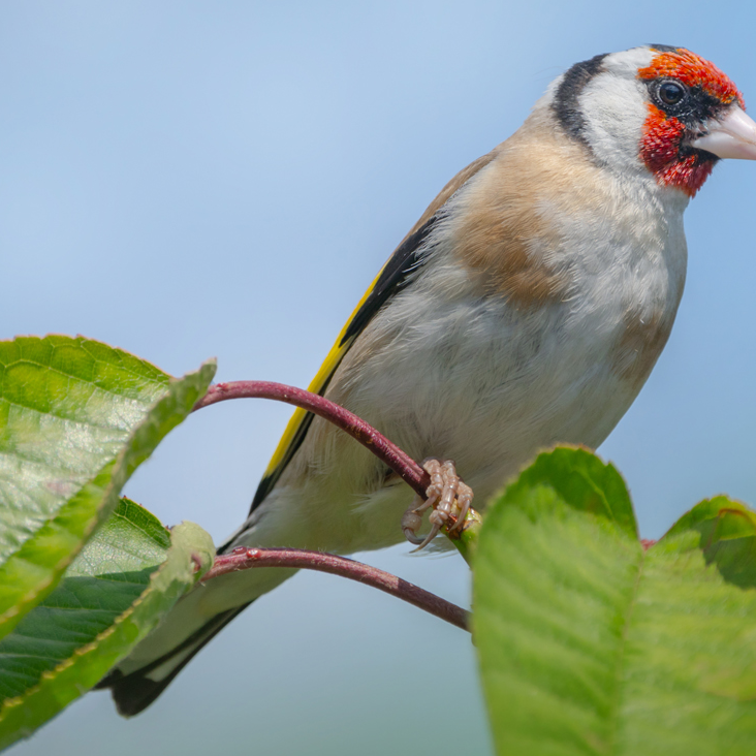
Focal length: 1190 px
So how far away from us is the thin twig at (341,569) in this picture?
Answer: 14.8 cm
